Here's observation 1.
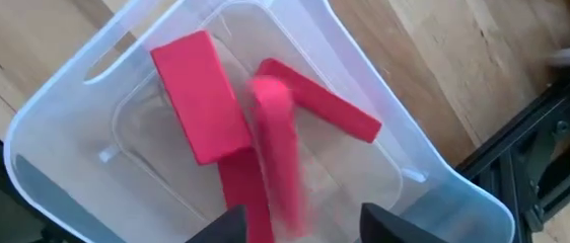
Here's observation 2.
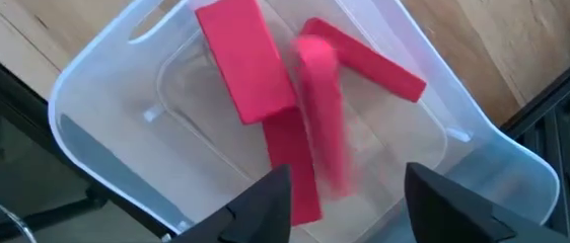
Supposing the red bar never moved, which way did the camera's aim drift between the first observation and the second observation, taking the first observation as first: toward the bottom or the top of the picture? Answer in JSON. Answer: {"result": "the bottom"}
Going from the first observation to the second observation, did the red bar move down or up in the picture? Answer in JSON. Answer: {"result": "up"}
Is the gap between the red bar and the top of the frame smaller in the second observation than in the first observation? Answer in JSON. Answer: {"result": "yes"}
